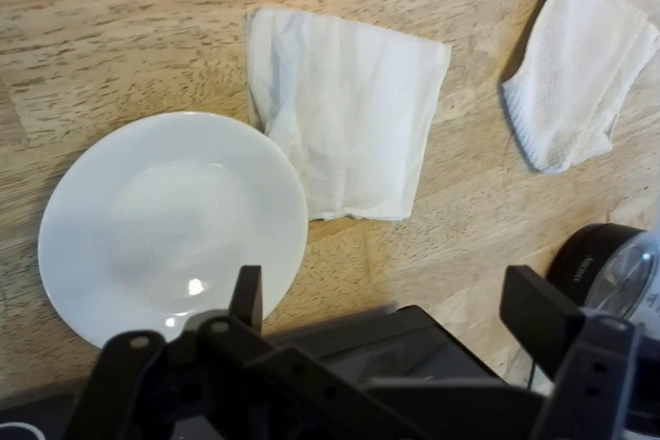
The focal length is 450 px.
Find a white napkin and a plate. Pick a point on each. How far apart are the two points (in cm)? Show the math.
White napkin: at (346, 75), depth ~ 31.0 cm
Plate: at (175, 206), depth ~ 29.1 cm
Offset in the image plane ~ 14.5 cm
Depth offset = 31.0 - 29.1 = 1.9 cm
Distance = sqrt(offset in the image plane**2 + depth offset**2) = sqrt(14.5**2 + 1.9**2) = 14.6 cm
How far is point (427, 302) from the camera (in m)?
0.461
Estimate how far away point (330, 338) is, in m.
0.363
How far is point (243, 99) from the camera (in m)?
0.293
